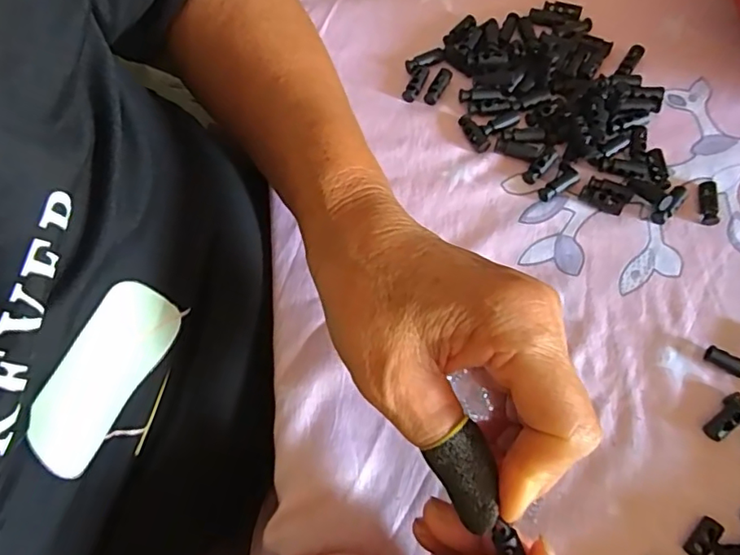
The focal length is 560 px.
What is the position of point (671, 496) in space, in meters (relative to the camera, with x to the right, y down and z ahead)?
(0.139, 0.101, 0.258)

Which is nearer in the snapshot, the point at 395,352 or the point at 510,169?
the point at 395,352

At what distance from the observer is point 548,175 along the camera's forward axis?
1.071 feet

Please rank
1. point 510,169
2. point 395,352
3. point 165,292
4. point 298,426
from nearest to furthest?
point 395,352
point 165,292
point 298,426
point 510,169

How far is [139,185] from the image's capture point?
237 mm

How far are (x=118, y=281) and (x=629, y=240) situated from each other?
0.26 metres

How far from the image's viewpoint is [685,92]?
34.5cm

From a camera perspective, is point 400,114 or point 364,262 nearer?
point 364,262

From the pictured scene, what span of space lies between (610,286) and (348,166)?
16.3 centimetres

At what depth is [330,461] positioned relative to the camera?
0.27m

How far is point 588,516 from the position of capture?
0.849 ft

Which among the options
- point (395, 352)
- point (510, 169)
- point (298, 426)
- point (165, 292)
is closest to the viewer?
point (395, 352)

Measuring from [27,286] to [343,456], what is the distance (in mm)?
156

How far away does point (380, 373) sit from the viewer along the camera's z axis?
0.628ft

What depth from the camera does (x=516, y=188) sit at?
327 mm

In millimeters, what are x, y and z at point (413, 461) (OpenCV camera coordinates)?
(21, 89, 271)

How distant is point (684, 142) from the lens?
13.04 inches

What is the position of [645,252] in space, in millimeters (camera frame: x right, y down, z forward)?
(151, -14, 308)

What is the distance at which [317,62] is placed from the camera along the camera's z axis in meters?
0.27

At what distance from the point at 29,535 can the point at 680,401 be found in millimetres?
291

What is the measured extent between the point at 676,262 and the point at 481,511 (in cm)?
19.3

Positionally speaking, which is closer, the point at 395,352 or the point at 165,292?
the point at 395,352

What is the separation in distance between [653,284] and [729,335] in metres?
0.04
